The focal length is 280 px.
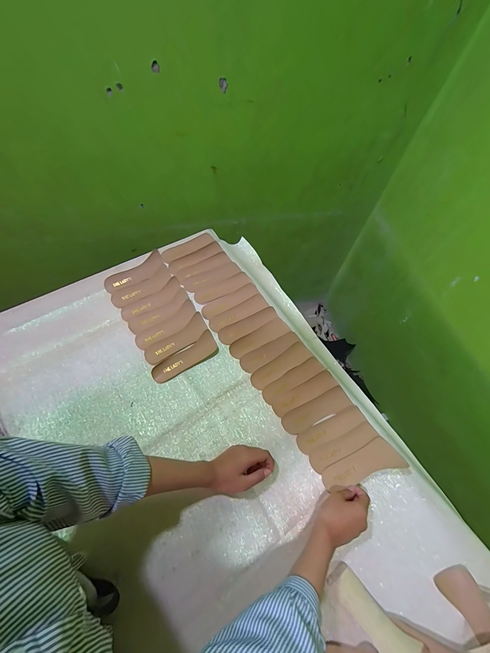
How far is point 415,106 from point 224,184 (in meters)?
0.563

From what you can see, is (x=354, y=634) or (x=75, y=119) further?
(x=75, y=119)

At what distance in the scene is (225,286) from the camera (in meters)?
0.709

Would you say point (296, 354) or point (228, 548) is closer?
point (228, 548)

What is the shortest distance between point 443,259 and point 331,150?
0.469 m

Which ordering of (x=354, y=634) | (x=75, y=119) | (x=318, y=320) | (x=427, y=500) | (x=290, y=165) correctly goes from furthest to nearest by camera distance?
(x=318, y=320)
(x=290, y=165)
(x=75, y=119)
(x=427, y=500)
(x=354, y=634)

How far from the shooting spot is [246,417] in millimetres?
568

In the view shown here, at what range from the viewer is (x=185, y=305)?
0.674 m

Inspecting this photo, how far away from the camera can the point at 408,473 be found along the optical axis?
540 mm

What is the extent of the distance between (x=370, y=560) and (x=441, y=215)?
34.46 inches

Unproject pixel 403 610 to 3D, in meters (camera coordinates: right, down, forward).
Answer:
(0.243, 0.435, 0.434)

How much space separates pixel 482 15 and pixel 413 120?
211 mm

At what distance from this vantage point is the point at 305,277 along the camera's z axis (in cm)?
136.9

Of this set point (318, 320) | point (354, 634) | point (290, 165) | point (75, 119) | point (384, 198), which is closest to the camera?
point (354, 634)

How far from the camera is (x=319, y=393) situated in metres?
0.590

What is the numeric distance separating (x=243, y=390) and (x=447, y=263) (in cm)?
71.6

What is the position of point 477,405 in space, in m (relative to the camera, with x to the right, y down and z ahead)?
(0.730, 0.248, 0.890)

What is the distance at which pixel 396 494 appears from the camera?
0.520 metres

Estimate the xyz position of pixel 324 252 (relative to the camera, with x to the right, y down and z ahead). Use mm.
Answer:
(345, -324, 1235)

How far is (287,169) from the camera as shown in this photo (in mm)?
899

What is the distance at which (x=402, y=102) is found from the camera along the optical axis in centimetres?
76.2

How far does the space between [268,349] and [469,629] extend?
21.17 inches

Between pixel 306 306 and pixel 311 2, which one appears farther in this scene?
pixel 306 306
